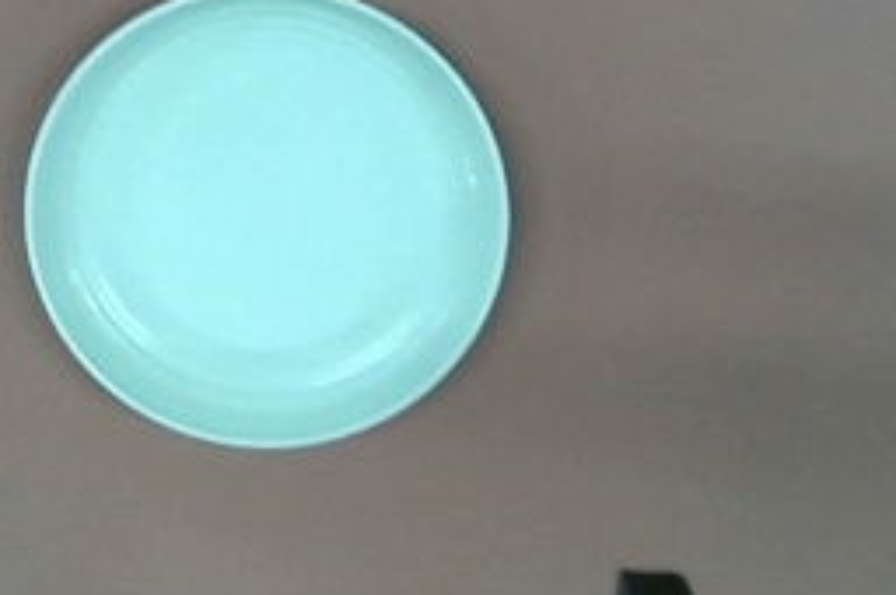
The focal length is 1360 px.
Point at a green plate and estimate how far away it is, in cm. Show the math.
Location: (267, 215)
Endpoints: (26, 217), (509, 217)
Apparent span = 509 − 26 = 483 px
Real span ≈ 19.8 cm
Distance = focal length × real span ÷ apparent span = 1360 × 19.8 ÷ 483 = 55.8 cm
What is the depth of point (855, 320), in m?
0.584
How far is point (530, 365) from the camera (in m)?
0.591
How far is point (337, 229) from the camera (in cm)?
57.3
